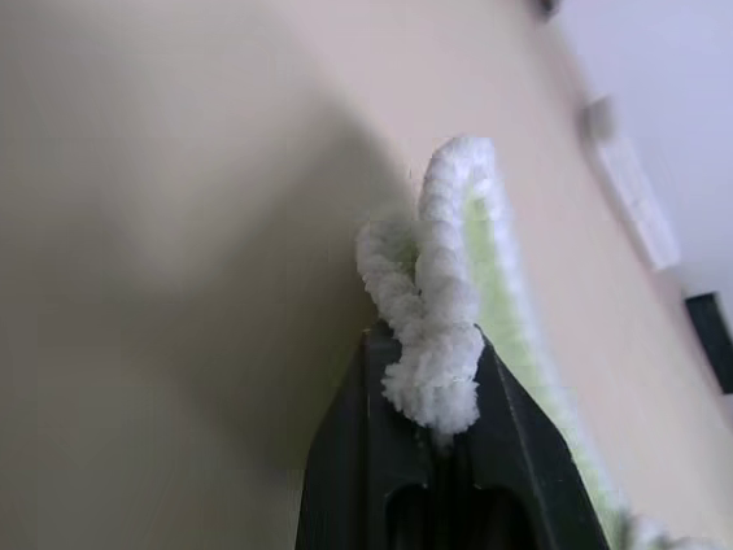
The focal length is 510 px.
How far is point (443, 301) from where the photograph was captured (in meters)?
0.072

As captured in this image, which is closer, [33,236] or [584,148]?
[33,236]

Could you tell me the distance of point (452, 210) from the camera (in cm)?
9.1

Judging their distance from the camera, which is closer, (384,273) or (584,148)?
(384,273)

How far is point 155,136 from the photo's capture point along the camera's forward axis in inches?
3.63

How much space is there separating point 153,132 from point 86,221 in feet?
0.076

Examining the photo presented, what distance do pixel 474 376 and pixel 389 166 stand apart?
0.098 metres

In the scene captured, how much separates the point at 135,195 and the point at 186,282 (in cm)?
1.7

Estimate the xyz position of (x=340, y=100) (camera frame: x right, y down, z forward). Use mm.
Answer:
(-7, -49, 144)

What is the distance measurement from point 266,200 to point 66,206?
39 millimetres

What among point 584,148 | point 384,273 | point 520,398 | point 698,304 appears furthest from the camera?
point 698,304

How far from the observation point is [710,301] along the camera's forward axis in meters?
0.717

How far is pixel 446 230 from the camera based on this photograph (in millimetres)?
85

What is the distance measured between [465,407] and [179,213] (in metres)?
0.060

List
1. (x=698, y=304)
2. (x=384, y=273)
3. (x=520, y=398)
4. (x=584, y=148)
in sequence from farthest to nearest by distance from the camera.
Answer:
(x=698, y=304)
(x=584, y=148)
(x=384, y=273)
(x=520, y=398)

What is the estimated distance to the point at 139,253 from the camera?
3.24 inches

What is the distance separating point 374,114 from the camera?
0.156 m

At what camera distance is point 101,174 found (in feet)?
0.269

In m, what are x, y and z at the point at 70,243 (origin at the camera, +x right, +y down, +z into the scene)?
(-0.043, -0.005, 0.075)

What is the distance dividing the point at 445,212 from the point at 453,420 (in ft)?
0.133

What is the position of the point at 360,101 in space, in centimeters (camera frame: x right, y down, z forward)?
(-0.2, -5.1, 15.2)

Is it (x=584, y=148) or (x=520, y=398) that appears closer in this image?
(x=520, y=398)

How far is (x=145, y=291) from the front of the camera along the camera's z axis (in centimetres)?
8.1
